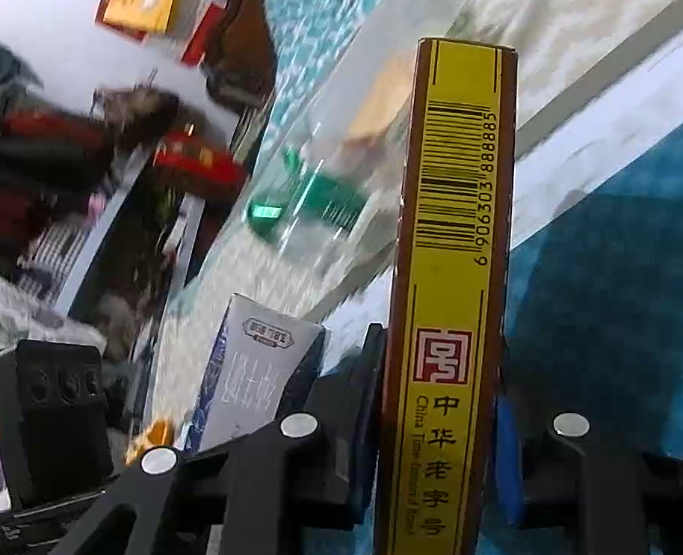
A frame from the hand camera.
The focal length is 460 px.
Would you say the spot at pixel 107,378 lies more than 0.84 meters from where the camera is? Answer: yep
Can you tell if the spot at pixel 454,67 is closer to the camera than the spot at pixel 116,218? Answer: yep
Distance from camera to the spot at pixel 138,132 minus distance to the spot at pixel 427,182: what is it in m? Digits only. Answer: 2.0
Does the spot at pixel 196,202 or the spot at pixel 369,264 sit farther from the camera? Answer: spot at pixel 196,202
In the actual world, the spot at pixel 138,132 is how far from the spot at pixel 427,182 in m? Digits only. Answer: 2.3
